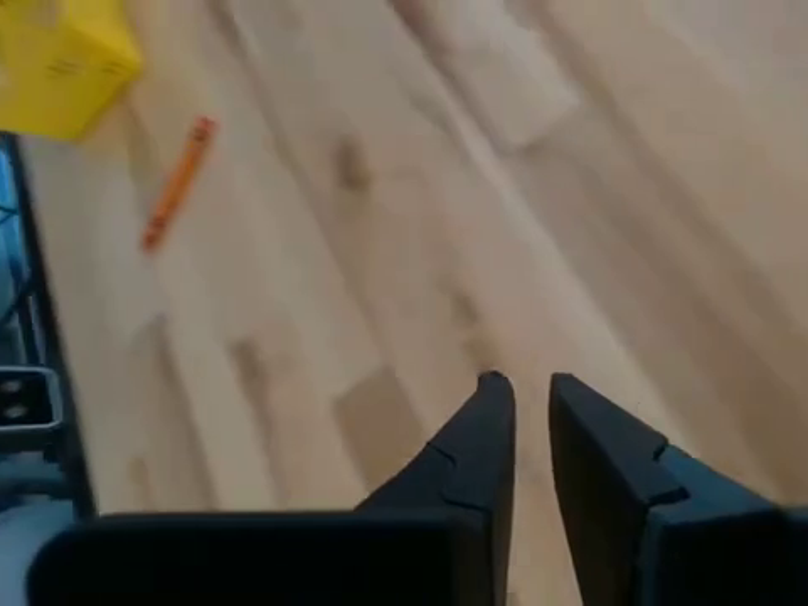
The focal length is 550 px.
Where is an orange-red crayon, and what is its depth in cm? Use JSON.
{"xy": [204, 127], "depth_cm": 34.3}
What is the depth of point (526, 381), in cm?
22.2
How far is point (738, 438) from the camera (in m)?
0.185
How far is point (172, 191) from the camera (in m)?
0.346
